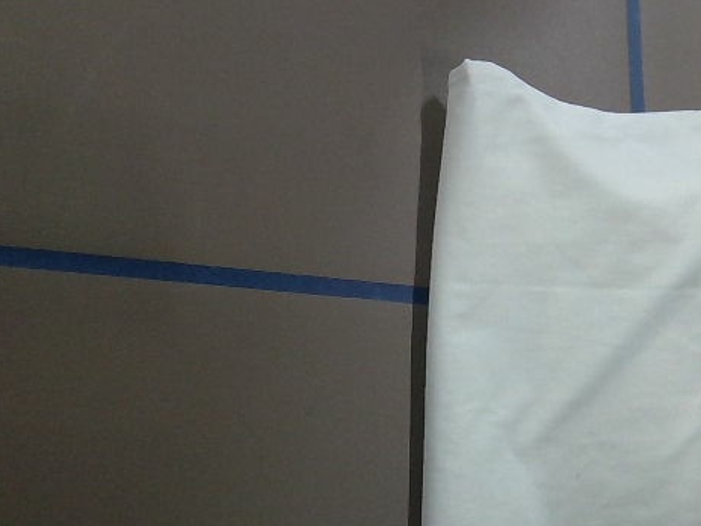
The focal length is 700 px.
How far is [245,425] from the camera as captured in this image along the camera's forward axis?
0.355 meters

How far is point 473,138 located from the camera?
407mm

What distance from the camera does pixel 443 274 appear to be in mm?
382

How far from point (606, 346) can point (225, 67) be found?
10.47 inches

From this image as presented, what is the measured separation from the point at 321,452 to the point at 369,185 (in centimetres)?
14.8

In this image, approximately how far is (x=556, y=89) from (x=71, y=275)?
30.0 cm

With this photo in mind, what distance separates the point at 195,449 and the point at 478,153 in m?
0.224

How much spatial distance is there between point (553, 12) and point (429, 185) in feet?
0.495

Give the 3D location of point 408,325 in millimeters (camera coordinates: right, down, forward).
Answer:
(32, 34, 381)

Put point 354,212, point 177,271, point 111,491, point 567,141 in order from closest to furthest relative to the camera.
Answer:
point 111,491
point 177,271
point 354,212
point 567,141

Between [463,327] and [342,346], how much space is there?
66 millimetres

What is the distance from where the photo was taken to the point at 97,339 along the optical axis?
13.92 inches

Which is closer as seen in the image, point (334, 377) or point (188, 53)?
point (334, 377)

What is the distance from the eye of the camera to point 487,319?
1.244 feet

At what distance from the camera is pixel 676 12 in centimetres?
46.4

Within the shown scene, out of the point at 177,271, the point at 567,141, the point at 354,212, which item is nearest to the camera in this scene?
the point at 177,271

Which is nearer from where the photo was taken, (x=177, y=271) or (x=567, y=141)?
(x=177, y=271)

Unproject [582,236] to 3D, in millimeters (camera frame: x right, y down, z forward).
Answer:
(137, -16, 407)

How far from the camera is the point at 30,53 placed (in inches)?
15.05

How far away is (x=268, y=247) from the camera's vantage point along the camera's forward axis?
1.241 feet

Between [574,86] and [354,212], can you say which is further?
[574,86]

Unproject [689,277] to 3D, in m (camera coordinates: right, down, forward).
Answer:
(0.205, 0.009, 0.412)

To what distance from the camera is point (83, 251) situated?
36.2 cm
